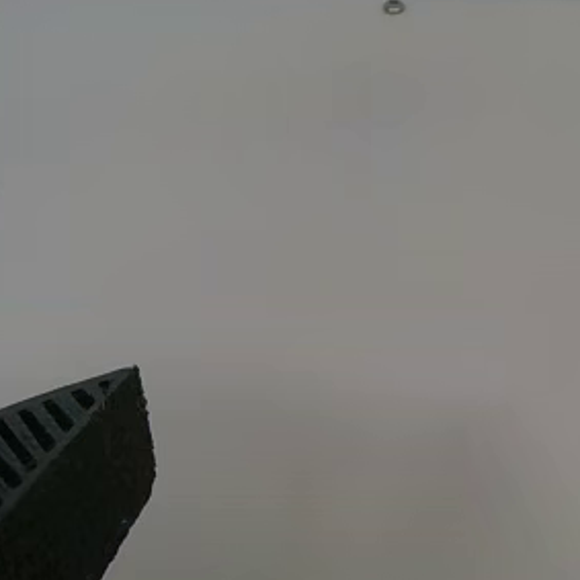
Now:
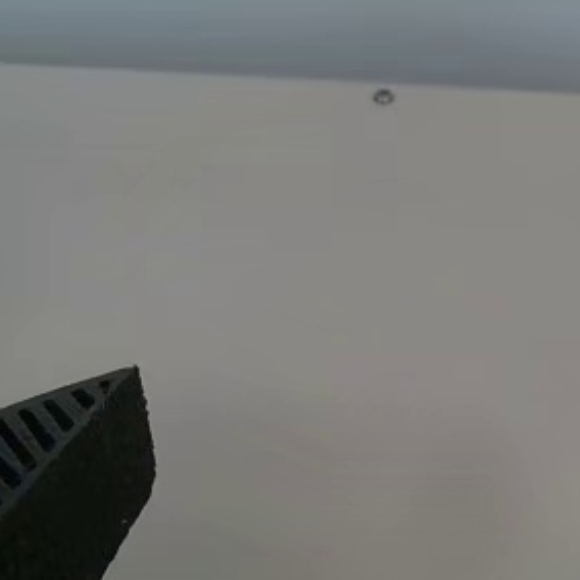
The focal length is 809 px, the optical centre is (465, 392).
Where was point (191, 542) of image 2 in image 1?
[209, 445]
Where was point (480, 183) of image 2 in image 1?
[496, 89]
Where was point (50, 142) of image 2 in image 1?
[52, 61]
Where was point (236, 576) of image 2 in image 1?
[256, 478]
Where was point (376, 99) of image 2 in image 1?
[386, 10]
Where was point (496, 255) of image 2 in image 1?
[516, 158]
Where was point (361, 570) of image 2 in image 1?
[385, 469]
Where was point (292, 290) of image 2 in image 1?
[305, 198]
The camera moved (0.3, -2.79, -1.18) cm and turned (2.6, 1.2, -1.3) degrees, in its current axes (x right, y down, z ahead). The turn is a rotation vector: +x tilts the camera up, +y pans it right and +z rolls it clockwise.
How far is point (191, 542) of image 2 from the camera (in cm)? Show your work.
Match in image 1: (209, 445)
Lens distortion: small
Without the rotation = (209, 445) rotated by (-2.6, -1.2, 1.3) degrees = (188, 476)
Disparity in y = 476 − 542 = -66 px
Pixels from centre = 476 − 392 = 84 px
Depth = (focal length × move down − pixels from centre × move ahead) / disparity = (809 × (-2.79) − 84 × (-1.18)) / (-66) = (-2257.11 − (-99.12)) / (-66) = -2157.99 / (-66) = 32.7 cm
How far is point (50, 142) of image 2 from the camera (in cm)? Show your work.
Match in image 1: (52, 61)
Lens distortion: too large to triangulate
Depth by eye ≈ 48.7 cm
